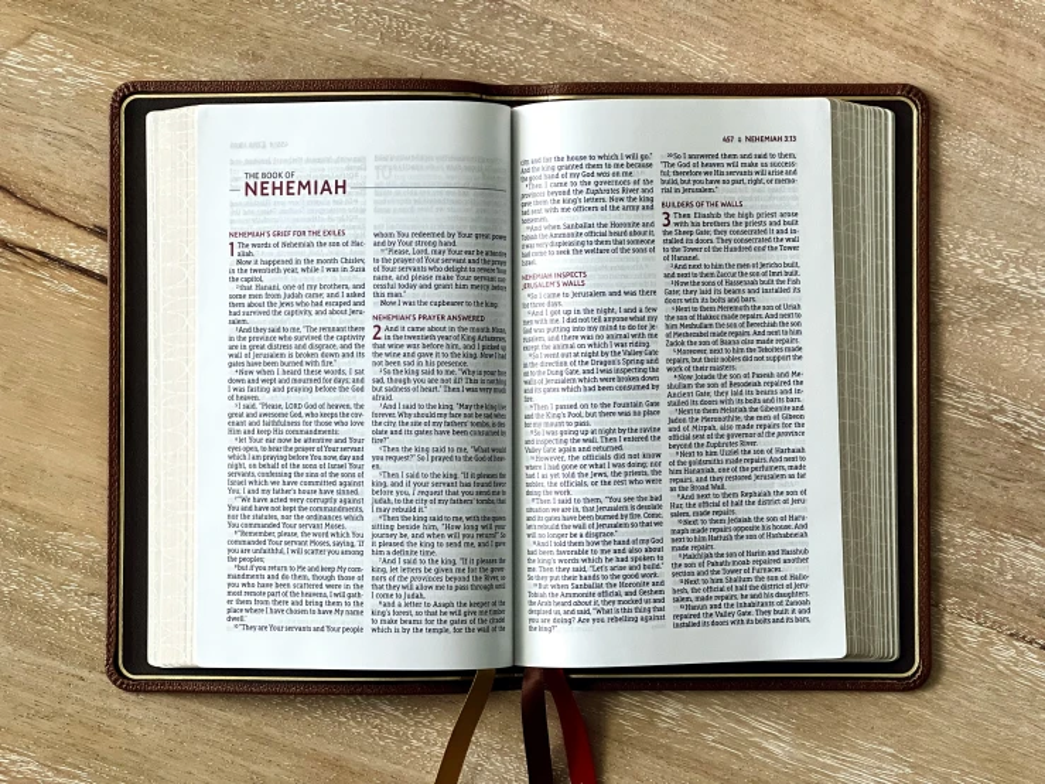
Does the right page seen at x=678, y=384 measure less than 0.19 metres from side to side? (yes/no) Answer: Yes.
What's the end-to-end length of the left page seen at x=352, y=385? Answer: My estimate is 0.202 metres.
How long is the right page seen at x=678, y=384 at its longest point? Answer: 0.203 metres end to end.
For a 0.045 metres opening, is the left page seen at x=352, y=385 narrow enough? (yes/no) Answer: No.
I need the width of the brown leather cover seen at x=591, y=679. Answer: It's about 0.303 metres across.
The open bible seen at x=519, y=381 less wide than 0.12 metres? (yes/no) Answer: No.
